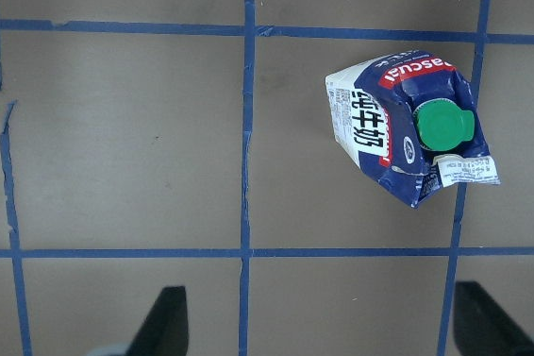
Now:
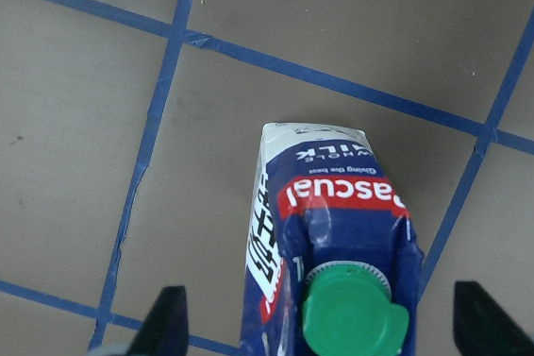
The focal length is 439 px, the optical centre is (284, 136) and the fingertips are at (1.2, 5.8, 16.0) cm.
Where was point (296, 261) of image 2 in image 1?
[406, 103]
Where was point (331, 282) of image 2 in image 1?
[428, 109]
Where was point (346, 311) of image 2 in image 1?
[440, 121]
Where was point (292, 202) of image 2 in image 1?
[391, 80]
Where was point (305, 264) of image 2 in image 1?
[410, 106]
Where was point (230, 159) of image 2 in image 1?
[307, 109]
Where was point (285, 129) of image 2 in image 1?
[347, 70]
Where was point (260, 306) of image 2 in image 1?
[380, 162]
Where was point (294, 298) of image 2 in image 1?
[412, 121]
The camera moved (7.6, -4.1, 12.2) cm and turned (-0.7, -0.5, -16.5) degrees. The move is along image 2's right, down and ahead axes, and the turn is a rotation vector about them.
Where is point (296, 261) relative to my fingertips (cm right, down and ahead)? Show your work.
Same point in image 1: (406, 103)
Lens distortion: small
With the camera's turn undone = (406, 103) rotated by (0.7, 0.5, 16.5) degrees = (415, 134)
Shift in y = 134 - 261 = -127 px
Pixels from centre = 134 - 136 = -2 px
Depth = (focal length * move down - pixels from centre * move ahead) / shift = (439 * (-4.1) - (-2) * 12.2) / (-127) = (-1799.9 - (-24.4)) / (-127) = -1775.5 / (-127) = 14.0 cm
Right of the camera = (x - centre x) * depth / focal length = (296 - 284) * 14.0 / 439 = 0.4 cm
Down from the camera = (y - centre y) * depth / focal length = (261 - 136) * 14.0 / 439 = 4.0 cm
From the fingertips = (right, down, depth) - fingertips = (0.4, 4.0, 14.0) - (1.2, 5.8, 16.0) = (-0.8, -1.8, -2.0) cm
Between the fingers? no
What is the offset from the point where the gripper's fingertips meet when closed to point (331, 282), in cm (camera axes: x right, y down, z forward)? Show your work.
Same point in image 1: (428, 109)
Lens distortion: small
With the camera's turn undone = (428, 109) rotated by (0.7, 0.5, 16.5) degrees = (435, 146)
Shift in y = 146 - 282 = -136 px
Pixels from centre = 146 - 136 = 10 px
Depth = (focal length * move down - pixels from centre * move ahead) / shift = (439 * (-4.1) - 10 * 12.2) / (-136) = (-1799.9 - 122) / (-136) = -1921.9 / (-136) = 14.1 cm
Right of the camera = (x - centre x) * depth / focal length = (331 - 284) * 14.1 / 439 = 1.5 cm
Down from the camera = (y - centre y) * depth / focal length = (282 - 136) * 14.1 / 439 = 4.7 cm
From the fingertips = (right, down, depth) - fingertips = (1.5, 4.7, 14.1) - (1.2, 5.8, 16.0) = (0.3, -1.1, -1.9) cm
Between the fingers? maybe
